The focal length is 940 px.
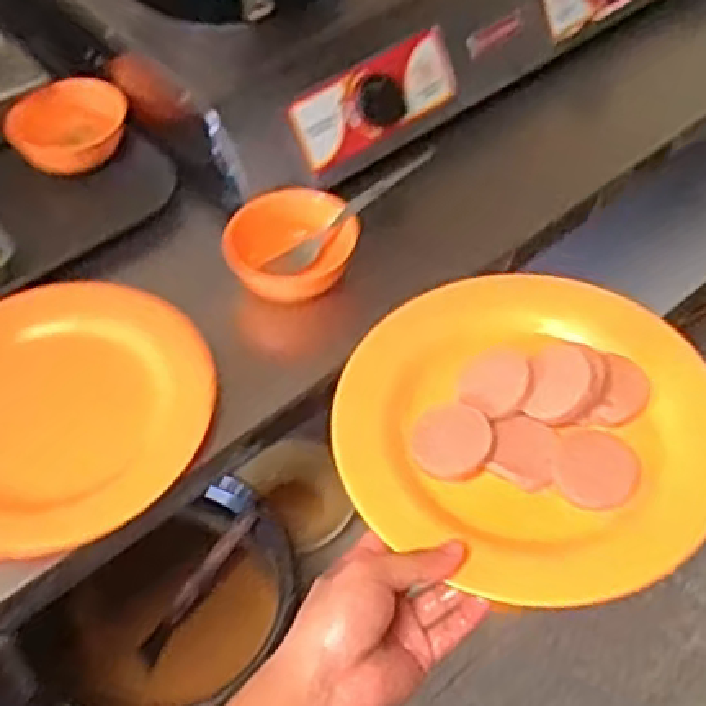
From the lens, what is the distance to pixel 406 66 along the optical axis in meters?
0.86

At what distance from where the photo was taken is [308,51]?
0.83m

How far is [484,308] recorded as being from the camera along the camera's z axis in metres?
0.62

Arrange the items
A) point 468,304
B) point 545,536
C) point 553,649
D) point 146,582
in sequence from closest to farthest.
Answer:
point 545,536
point 468,304
point 146,582
point 553,649

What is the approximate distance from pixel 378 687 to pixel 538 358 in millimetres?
234

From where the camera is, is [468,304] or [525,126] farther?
[525,126]

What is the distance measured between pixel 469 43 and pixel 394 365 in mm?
401

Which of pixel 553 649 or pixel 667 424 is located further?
pixel 553 649

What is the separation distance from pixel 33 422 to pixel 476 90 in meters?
0.50

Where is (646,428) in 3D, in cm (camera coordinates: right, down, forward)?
(18.4, 4.9, 59.2)

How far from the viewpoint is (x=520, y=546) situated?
0.56 m

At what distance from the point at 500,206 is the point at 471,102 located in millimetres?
119

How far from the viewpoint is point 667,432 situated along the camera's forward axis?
0.59 meters

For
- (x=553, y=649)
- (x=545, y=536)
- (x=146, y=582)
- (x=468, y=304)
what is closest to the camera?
(x=545, y=536)

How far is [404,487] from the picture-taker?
57.5 cm

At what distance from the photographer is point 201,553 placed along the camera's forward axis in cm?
95.6

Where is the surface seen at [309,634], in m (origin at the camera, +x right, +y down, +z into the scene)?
(-0.023, 0.149, 0.486)

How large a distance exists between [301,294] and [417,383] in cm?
20.0

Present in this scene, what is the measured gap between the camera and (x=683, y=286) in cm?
138.8

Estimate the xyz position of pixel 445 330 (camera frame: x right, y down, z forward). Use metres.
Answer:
(0.060, -0.013, 0.616)

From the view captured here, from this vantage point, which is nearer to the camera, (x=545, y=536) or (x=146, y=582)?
(x=545, y=536)

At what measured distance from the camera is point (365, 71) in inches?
33.25

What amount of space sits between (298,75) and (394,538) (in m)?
0.45
